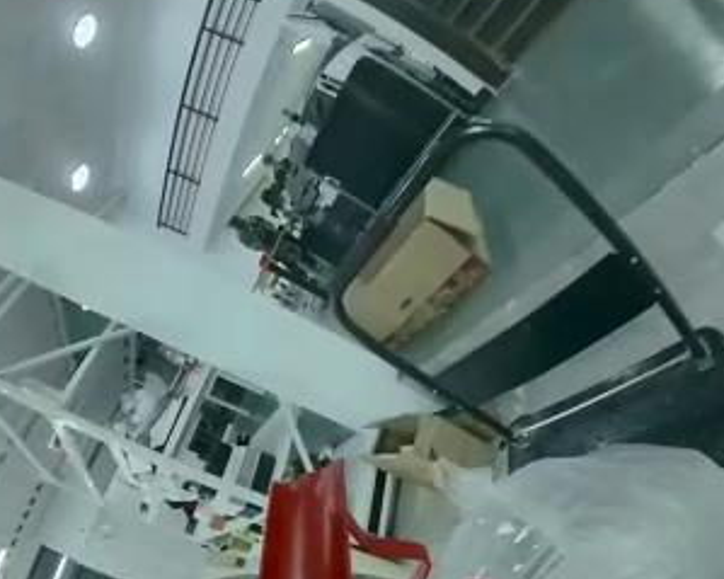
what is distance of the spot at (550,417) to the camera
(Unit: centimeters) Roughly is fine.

Approx. 87 centimeters.

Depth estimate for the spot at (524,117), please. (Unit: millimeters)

Approx. 1790 millimeters.

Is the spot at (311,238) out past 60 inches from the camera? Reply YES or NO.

YES.

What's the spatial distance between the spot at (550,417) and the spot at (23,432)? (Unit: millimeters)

Approx. 2343 millimeters.

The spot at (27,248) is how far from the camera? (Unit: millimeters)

Approx. 1057 millimeters.

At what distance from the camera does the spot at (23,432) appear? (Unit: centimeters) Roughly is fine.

Approx. 133 centimeters.

